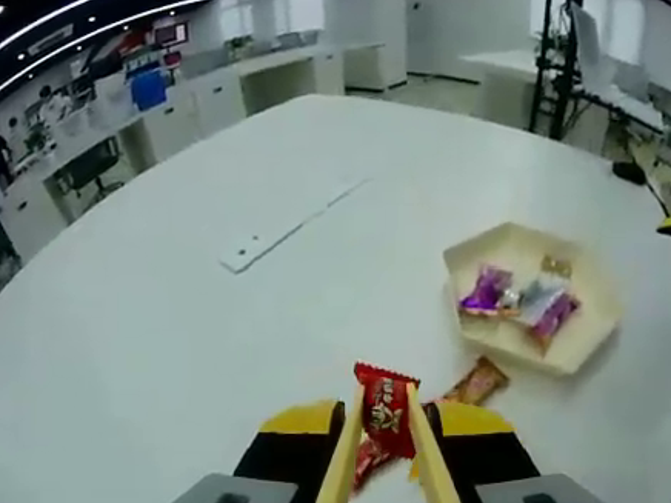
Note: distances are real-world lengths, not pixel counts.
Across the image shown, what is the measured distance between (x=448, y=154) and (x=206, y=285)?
0.517 meters

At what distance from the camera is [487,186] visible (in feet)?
1.692

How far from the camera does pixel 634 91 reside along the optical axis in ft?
7.615

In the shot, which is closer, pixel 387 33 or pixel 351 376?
pixel 351 376

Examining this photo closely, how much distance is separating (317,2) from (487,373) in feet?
17.939

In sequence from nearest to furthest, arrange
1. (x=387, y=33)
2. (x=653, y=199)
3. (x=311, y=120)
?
(x=653, y=199), (x=311, y=120), (x=387, y=33)

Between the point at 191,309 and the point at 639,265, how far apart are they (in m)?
0.638

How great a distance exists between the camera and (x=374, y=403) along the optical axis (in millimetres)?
112

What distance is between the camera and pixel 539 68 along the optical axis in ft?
4.149

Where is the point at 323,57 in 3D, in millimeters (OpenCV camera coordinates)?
(-167, -1853, 2727)

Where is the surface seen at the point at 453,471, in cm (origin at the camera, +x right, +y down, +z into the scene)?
(2.6, 5.2, 6.0)

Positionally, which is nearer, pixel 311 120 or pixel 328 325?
pixel 328 325

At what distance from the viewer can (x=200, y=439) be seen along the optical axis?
0.840ft

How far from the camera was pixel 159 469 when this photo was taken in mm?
229

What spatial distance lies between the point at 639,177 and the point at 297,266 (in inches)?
29.72

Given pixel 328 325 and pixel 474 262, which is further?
pixel 474 262

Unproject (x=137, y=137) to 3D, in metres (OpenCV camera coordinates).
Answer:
(-1.494, -0.838, 1.985)

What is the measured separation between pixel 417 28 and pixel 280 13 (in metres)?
2.367

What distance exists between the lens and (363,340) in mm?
322

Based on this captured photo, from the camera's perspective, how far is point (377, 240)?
44.0cm

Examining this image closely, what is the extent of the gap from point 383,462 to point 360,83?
4632 millimetres

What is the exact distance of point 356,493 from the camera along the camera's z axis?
20.7 cm

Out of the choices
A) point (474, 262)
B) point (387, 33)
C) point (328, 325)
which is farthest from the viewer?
point (387, 33)
